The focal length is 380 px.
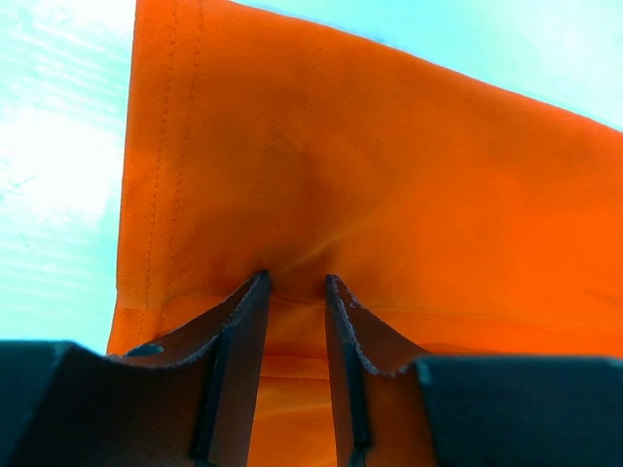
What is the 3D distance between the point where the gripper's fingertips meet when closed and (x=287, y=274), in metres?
0.004

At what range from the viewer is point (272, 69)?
119 millimetres

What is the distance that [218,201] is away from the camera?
13.2cm

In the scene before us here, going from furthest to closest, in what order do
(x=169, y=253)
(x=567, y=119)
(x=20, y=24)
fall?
1. (x=567, y=119)
2. (x=169, y=253)
3. (x=20, y=24)

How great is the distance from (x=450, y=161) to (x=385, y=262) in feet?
0.16

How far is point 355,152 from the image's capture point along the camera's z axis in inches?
5.41

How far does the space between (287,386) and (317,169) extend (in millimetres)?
97

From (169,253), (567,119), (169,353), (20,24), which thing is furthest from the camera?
(567,119)

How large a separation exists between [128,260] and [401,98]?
0.11 meters

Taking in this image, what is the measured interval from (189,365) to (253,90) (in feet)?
0.30

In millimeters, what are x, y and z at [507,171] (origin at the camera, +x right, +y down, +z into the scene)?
(83, -27, 158)

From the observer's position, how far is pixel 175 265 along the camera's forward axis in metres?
0.14

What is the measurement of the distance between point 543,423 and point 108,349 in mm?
150

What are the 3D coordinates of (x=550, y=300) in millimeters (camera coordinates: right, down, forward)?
(121, 32, 191)

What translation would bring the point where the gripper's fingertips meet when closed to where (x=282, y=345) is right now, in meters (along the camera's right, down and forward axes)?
(-0.006, 0.030, 0.016)

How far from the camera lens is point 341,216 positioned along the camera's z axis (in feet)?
0.48

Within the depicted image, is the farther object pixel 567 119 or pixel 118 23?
pixel 567 119

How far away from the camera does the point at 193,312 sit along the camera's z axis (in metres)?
0.15

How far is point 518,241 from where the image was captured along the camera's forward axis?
172mm

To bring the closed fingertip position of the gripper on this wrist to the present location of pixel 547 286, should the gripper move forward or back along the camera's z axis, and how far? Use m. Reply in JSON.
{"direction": "forward", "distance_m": 0.037}

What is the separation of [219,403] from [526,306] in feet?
0.56

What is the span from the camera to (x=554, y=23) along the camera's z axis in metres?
0.14

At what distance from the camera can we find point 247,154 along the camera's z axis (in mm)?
129

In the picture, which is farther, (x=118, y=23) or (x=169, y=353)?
(x=118, y=23)

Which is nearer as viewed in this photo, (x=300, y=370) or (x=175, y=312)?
(x=175, y=312)

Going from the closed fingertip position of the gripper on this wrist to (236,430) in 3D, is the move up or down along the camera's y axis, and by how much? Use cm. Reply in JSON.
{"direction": "down", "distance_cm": 2.8}

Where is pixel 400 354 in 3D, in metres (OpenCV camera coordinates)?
(0.017, 0.023, 0.073)
